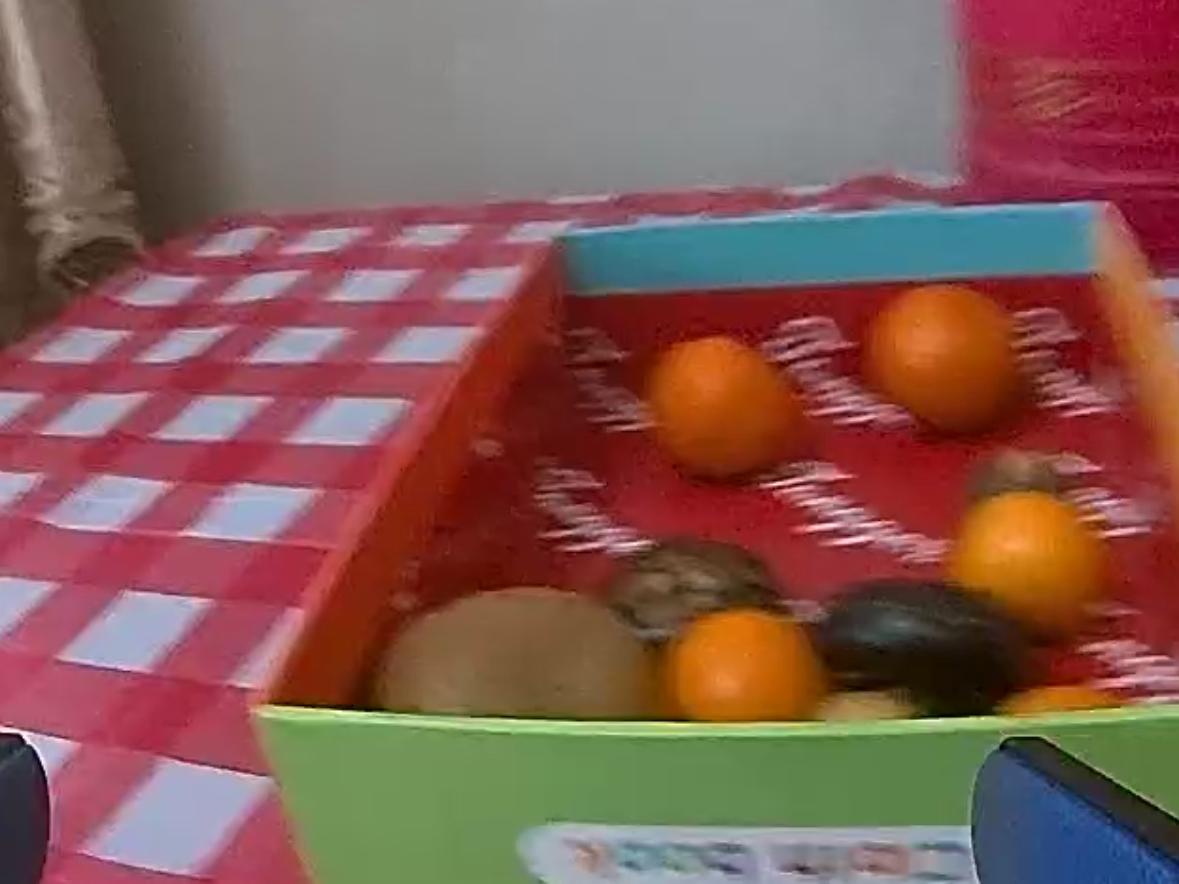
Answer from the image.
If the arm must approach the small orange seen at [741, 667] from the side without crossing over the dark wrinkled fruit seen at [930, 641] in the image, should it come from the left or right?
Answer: left
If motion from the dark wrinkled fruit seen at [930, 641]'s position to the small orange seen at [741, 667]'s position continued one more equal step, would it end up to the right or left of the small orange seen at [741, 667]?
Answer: left
